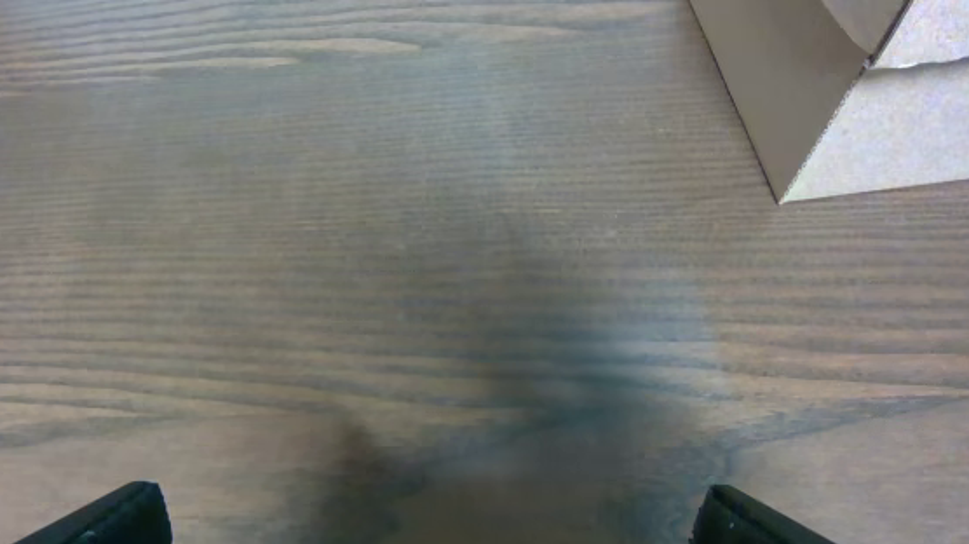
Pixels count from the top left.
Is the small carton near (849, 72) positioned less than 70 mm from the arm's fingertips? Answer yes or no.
No.
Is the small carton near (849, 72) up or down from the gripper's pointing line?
Up.
